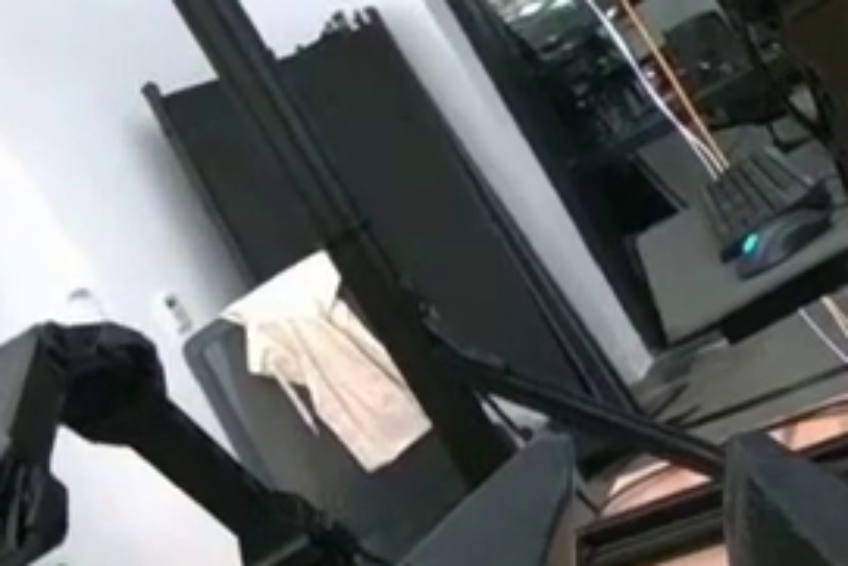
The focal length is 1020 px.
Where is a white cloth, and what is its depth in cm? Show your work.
Location: (314, 348)
Edges: (271, 283), (381, 464)
Size in the image = sqrt((381 - 271)^2 + (464 - 283)^2) = 212 px
Physical size ≈ 42.8 cm
Distance from the camera = focal length * physical size / size in the image = 1020 * 42.8 / 212 = 205.9 cm
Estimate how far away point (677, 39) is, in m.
3.508
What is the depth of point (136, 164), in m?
3.273
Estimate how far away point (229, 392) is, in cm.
197.9
